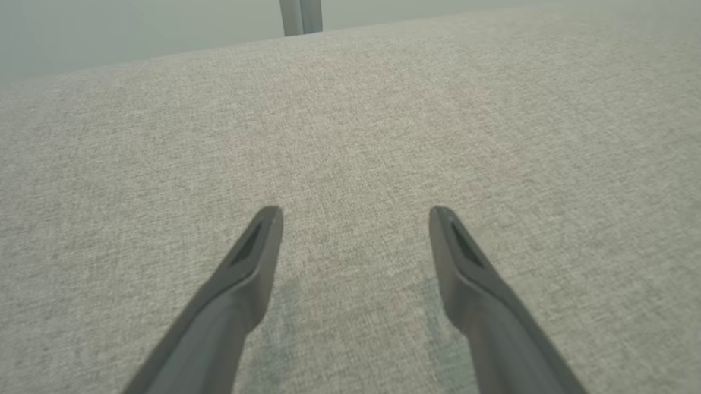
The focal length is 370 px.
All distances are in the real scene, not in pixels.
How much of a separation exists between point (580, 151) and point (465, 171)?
0.187ft

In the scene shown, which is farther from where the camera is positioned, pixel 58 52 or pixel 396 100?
pixel 58 52

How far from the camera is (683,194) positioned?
15.0cm

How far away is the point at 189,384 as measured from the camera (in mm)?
60

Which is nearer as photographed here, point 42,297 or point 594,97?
point 42,297

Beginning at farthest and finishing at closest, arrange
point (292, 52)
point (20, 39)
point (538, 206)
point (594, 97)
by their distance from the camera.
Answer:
point (20, 39), point (292, 52), point (594, 97), point (538, 206)

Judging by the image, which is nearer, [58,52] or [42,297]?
[42,297]

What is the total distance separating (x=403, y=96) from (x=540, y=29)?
0.165 meters

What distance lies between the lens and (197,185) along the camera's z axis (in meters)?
0.158

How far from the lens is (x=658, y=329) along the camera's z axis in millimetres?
112

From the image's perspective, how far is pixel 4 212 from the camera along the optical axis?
5.89 inches

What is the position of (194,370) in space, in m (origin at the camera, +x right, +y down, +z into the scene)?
(-0.026, 0.029, 0.062)

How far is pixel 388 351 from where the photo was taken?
108 mm

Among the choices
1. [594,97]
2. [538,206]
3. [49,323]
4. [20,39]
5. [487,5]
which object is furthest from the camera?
[487,5]

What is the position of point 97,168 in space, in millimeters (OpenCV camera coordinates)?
(-118, -13, 169)

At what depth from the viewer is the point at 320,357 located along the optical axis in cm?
10.7

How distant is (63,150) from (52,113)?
2.07 inches

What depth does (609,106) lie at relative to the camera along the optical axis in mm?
197

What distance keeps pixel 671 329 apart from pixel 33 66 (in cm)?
72.6

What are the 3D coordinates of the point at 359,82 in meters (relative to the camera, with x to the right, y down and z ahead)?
(0.006, -0.069, 0.223)

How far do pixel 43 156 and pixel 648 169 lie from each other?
0.932ft

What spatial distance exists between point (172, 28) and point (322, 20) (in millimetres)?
239

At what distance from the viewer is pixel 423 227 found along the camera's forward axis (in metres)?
0.139
